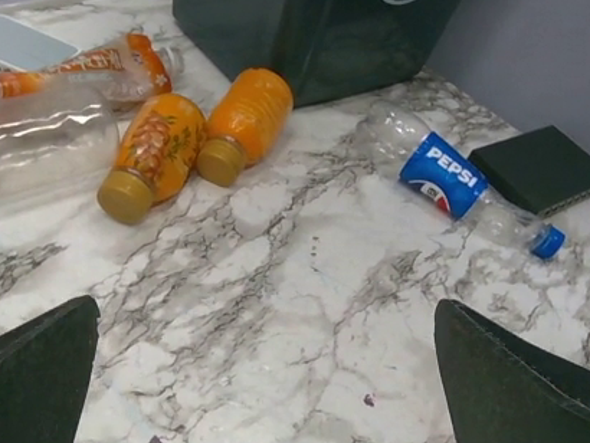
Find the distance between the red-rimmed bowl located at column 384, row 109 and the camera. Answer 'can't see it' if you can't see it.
can't see it

